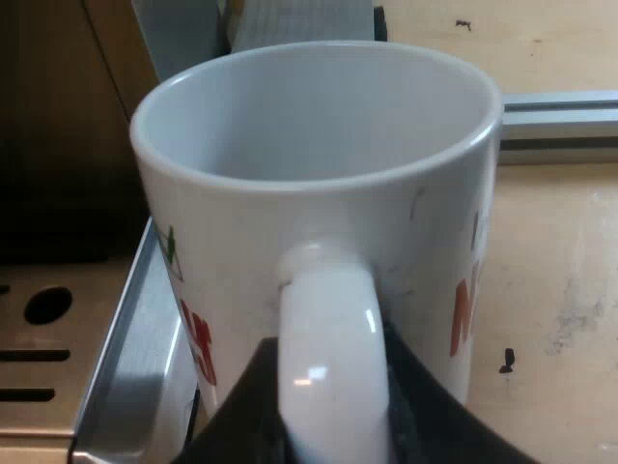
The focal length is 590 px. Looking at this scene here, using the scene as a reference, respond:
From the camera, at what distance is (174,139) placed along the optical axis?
0.469ft

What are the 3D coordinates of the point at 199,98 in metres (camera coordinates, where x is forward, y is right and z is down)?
(0.152, -0.030, -0.037)

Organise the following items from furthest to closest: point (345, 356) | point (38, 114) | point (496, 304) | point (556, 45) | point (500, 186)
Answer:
point (556, 45) → point (500, 186) → point (496, 304) → point (38, 114) → point (345, 356)

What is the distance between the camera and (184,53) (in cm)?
26.4

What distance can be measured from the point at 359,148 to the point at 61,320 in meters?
0.139

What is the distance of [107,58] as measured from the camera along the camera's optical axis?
0.740 feet

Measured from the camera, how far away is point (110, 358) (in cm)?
21.7

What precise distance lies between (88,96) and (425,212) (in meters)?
0.176

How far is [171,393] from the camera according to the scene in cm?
21.7

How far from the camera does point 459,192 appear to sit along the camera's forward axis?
0.116 metres

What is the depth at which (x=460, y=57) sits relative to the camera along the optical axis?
0.443 meters

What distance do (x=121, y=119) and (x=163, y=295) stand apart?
7.4 centimetres

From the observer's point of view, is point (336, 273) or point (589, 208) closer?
point (336, 273)

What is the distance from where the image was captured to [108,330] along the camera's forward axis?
22.5 centimetres

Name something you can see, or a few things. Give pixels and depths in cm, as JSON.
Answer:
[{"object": "slotted drip tray", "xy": [106, 358], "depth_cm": 21.7}, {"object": "aluminium rail", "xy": [560, 121], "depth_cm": 33.3}, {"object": "mug", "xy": [319, 156], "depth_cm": 17.4}]

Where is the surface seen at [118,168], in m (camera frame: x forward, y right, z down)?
(0.262, -0.088, -0.033)

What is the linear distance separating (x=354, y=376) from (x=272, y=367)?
1.3 cm

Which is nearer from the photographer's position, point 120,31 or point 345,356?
point 345,356
